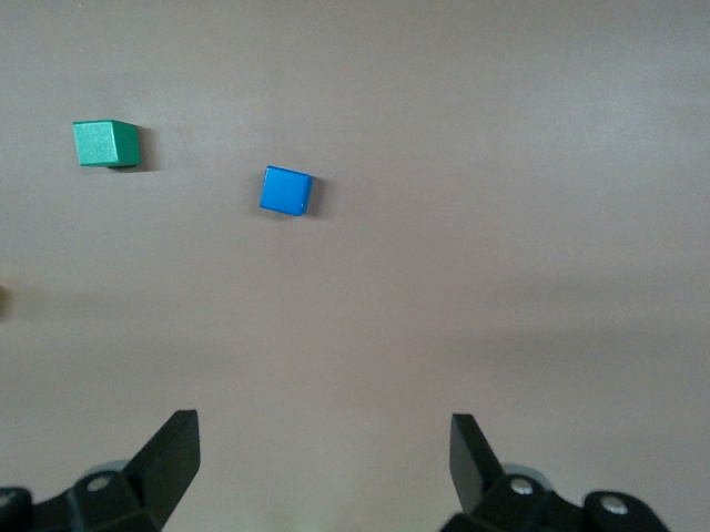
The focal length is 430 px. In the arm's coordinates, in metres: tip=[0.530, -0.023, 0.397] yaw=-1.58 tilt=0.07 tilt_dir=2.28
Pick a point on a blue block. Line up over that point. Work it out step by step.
Blue block: pixel (286, 187)
Going straight down, the gripper lands at: (362, 264)
Gap right in the picture: about -0.085 m
Gap up in the picture: about 0.098 m
Picture right, in the arm's axes = (cos(yaw), sin(yaw)) = (cos(-1.58), sin(-1.58)) = (-0.009, -1.000)
Picture up, in the arm's axes = (-sin(yaw), cos(yaw)) = (1.000, -0.009)
Move = gap right * picture right + gap up * picture up = -0.085 * (-0.009, -1.000) + 0.098 * (1.000, -0.009) = (0.099, 0.084) m
Goal = tip + move = (0.530, -0.023) + (0.099, 0.084) = (0.629, 0.061) m
Length of the move = sqrt(0.099^2 + 0.084^2) = 0.130 m
Lined up to begin with (within 0.02 m)? 0.130 >= 0.02, so no
